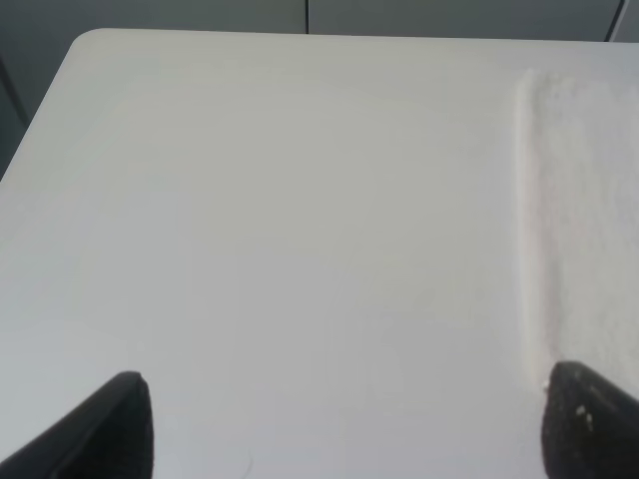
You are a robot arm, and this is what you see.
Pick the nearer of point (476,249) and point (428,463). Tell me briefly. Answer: That would be point (428,463).
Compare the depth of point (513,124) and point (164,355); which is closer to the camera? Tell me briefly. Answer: I'd say point (164,355).
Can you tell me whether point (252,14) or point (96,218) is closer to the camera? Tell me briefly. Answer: Point (96,218) is closer.
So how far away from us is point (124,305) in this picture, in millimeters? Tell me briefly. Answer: 429 millimeters from the camera.
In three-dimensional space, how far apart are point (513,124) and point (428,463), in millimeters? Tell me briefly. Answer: Roughly 336 millimeters.
